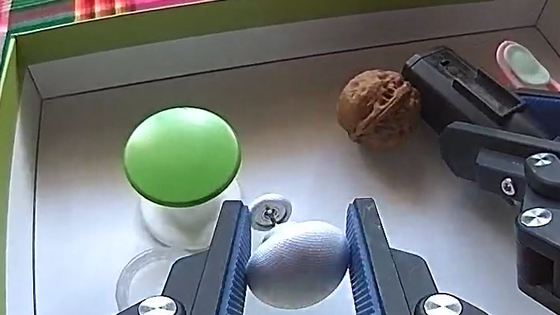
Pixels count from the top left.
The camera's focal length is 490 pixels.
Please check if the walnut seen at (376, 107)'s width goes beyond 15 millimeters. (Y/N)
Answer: Y.
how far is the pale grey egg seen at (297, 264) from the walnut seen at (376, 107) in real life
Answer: 70 millimeters.
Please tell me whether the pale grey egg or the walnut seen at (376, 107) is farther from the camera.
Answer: The walnut.
